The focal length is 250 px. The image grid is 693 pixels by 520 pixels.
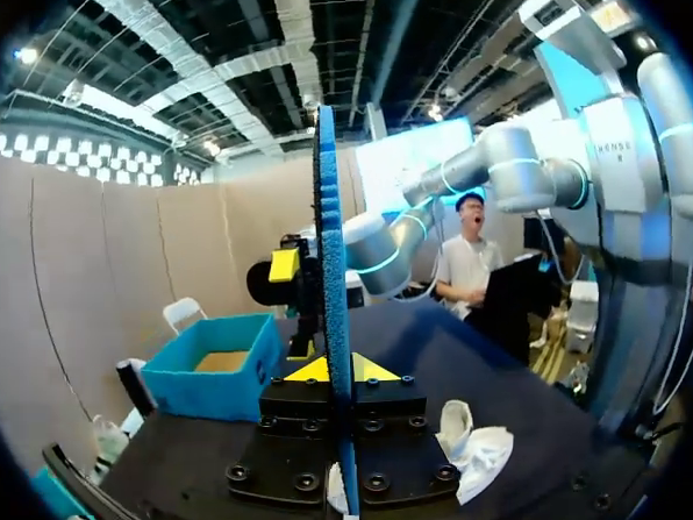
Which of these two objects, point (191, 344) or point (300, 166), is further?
point (300, 166)

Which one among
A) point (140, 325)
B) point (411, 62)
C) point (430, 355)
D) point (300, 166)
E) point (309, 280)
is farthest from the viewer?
point (411, 62)

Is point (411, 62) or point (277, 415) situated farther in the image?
point (411, 62)

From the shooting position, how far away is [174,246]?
6.755 ft

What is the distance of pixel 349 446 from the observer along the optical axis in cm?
7.8

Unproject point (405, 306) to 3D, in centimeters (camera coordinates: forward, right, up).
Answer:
(104.2, 25.7, -20.3)

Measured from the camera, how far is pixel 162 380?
398mm

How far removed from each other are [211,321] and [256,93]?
218.51 inches

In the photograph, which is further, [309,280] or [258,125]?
[258,125]

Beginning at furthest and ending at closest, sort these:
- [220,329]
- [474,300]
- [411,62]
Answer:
1. [411,62]
2. [474,300]
3. [220,329]

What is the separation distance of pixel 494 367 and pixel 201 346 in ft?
3.031

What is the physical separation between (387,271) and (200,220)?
97.81 inches

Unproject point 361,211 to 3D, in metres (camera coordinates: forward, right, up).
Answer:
(2.391, 0.144, 0.481)

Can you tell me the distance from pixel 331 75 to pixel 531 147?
559.4 cm

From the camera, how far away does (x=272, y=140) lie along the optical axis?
18.944 feet

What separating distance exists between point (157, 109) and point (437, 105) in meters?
6.867

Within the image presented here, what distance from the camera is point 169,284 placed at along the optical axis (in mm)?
2003

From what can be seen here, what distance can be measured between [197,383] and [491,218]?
260.9 cm

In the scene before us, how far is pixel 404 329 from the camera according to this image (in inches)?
32.46

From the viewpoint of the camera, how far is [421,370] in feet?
1.870

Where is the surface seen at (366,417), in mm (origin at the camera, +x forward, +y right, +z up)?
(68, 7, -51)

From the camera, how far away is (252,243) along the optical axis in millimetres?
2562

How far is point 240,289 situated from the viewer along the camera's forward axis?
2.726m
